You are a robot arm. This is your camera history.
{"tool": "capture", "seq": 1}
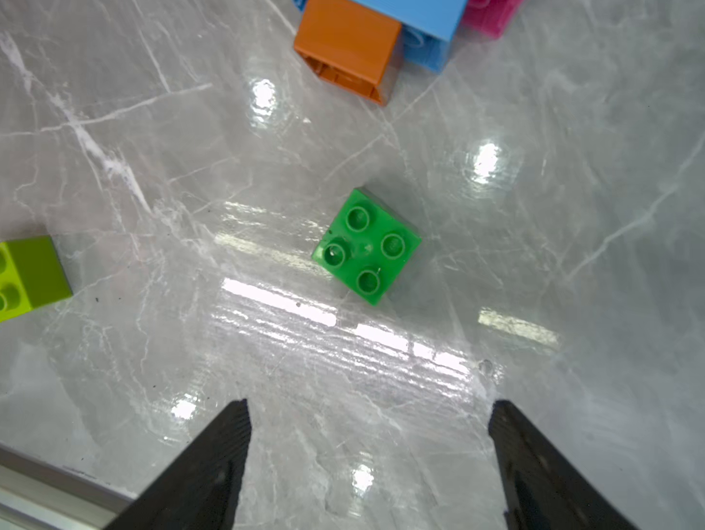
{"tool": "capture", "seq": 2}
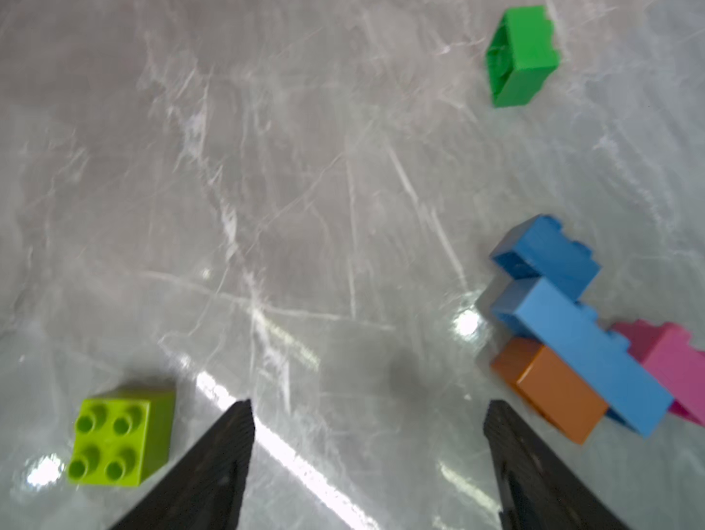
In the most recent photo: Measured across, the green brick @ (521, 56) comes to 3.9cm.
